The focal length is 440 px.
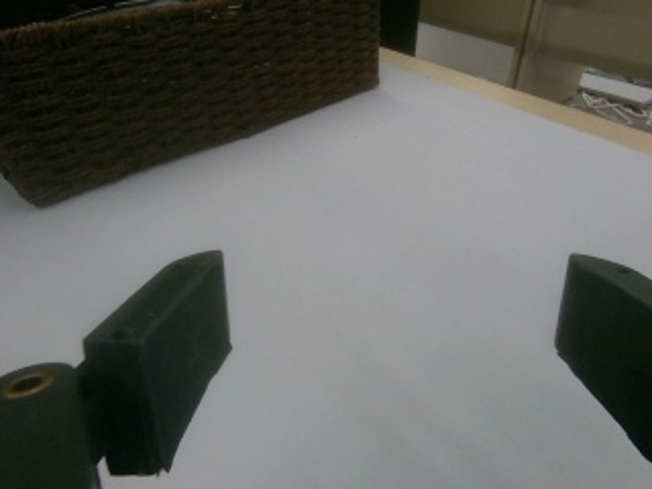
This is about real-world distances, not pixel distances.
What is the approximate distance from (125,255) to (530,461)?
27.1cm

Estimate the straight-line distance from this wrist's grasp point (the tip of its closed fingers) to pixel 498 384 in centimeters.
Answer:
14.3

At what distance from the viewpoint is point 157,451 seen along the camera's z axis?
0.232ft

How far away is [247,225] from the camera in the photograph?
0.329 m

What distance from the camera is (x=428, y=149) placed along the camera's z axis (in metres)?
0.402

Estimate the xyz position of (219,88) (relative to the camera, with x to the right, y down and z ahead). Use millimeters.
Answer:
(-94, -139, 399)

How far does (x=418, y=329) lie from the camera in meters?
0.248

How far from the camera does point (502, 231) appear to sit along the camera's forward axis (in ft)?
1.017

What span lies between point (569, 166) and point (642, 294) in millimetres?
344

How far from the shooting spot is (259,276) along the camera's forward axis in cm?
28.7

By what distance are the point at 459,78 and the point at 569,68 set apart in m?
1.758

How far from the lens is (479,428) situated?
0.663 ft

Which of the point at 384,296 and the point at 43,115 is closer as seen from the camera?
the point at 384,296

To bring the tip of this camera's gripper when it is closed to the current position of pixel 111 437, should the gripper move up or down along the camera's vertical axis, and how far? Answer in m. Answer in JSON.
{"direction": "down", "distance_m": 0.021}

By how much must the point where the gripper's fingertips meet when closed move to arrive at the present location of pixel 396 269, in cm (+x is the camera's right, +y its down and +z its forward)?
(3.1, 0.8, 17.4)

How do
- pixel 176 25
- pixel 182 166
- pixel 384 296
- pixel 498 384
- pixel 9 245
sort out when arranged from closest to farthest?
pixel 498 384 → pixel 384 296 → pixel 9 245 → pixel 176 25 → pixel 182 166

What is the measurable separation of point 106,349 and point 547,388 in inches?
8.47

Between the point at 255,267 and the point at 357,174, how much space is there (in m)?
0.134

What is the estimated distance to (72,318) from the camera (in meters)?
0.267

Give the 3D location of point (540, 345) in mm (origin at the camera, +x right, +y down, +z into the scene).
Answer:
(118, 55, 235)

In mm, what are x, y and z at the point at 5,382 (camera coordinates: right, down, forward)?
(-46, 20, 65)

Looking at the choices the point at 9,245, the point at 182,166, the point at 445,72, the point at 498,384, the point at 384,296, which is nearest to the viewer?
the point at 498,384

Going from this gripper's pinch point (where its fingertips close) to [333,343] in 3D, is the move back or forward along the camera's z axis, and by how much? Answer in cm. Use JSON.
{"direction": "forward", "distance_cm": 13.3}

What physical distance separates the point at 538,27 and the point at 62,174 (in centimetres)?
176.7

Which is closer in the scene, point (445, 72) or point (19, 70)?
point (19, 70)

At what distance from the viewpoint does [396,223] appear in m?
0.322

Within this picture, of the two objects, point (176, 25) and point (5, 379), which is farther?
point (176, 25)
